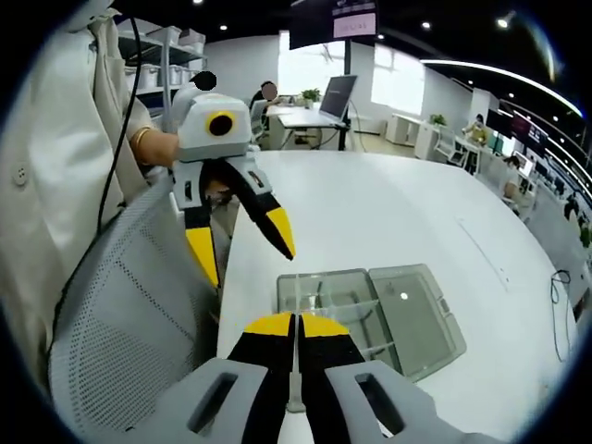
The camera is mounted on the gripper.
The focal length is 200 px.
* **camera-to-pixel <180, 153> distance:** 0.16 metres
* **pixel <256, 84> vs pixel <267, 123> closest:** Pixel <267, 123>
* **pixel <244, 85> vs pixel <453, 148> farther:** Pixel <244, 85>
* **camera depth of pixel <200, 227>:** 0.15 metres
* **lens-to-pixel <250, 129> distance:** 0.18 metres
